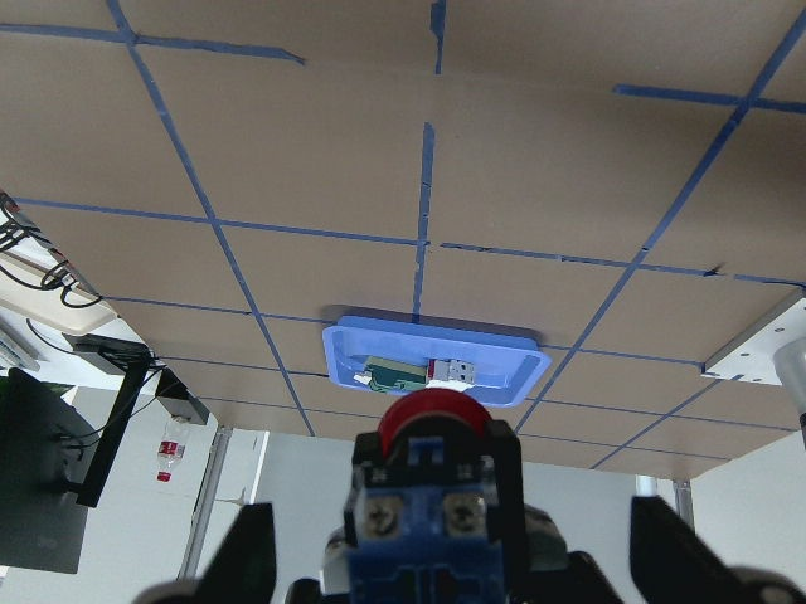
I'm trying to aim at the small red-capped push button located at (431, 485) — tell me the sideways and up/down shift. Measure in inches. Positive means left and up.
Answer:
+0.2, +0.5
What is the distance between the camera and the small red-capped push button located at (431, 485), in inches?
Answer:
5.8
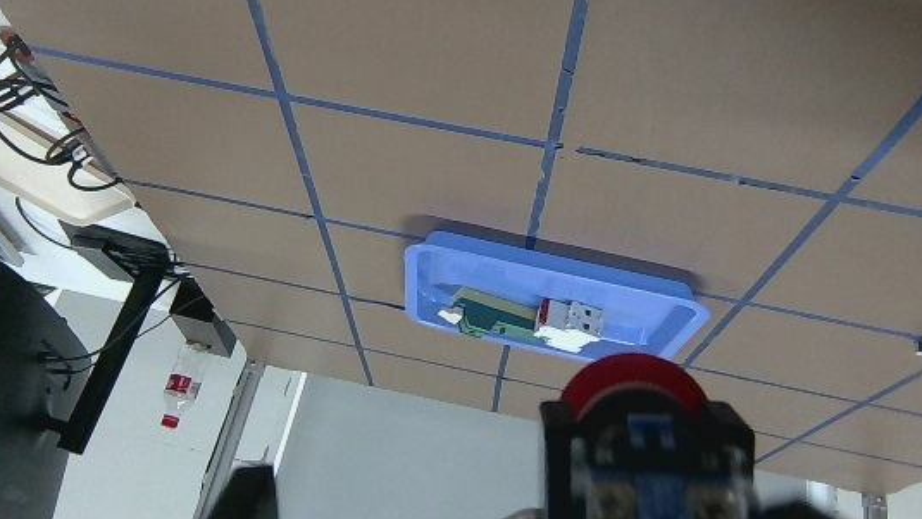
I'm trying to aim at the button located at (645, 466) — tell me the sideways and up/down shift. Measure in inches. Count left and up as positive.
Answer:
-0.9, +0.3
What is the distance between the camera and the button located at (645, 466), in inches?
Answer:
5.9
